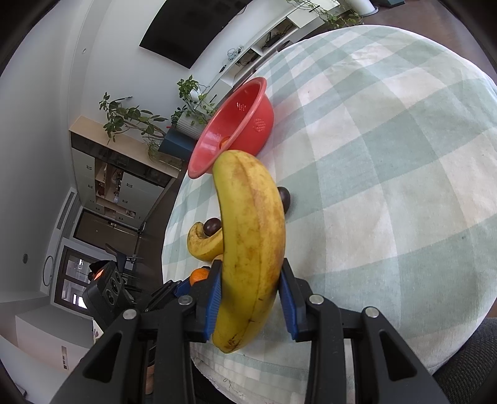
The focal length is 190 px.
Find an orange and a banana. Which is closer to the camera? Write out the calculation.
Orange: pixel (201, 274), depth ≈ 21.5 cm
Banana: pixel (252, 216), depth ≈ 8.8 cm
Compare the depths: 8.8 < 21.5
Closer to the camera: banana
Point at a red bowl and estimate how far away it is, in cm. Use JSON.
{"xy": [242, 124], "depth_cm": 19.7}
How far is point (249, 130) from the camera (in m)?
0.215
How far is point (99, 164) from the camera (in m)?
2.894
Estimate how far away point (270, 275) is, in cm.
9.4
